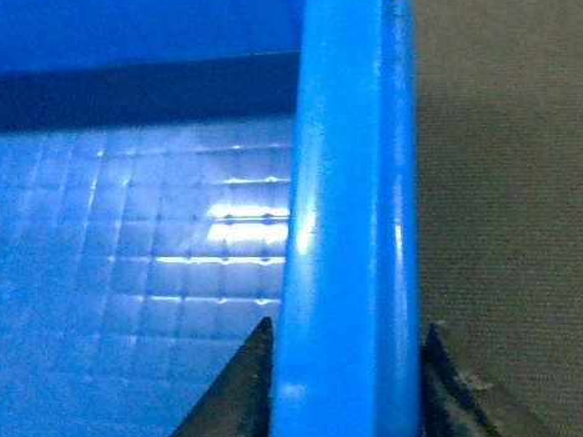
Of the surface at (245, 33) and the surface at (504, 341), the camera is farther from the surface at (245, 33).
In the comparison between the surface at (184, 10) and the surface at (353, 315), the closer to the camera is the surface at (353, 315).
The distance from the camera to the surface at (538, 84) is 11 inches.
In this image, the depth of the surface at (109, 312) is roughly 10 inches.
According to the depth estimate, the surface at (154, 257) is 10 inches from the camera.
